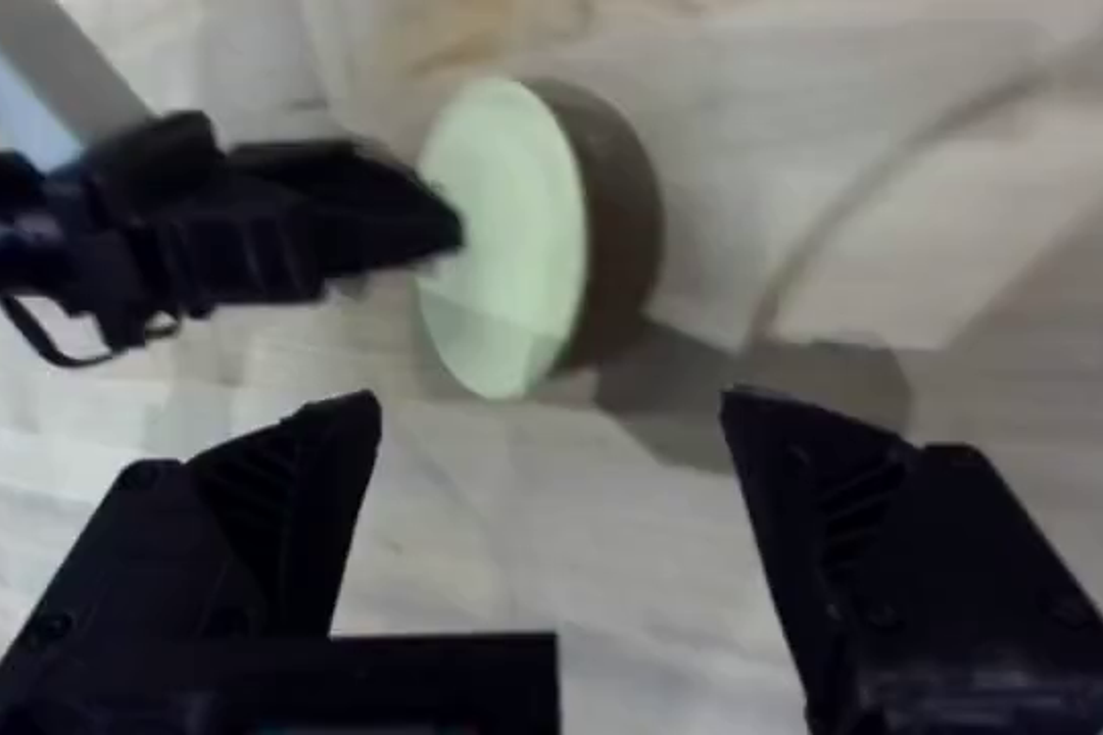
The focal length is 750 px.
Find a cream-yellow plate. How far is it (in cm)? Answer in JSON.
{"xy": [503, 288], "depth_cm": 28.0}
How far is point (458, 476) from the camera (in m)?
0.339
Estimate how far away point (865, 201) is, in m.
0.231
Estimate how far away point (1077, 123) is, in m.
0.201
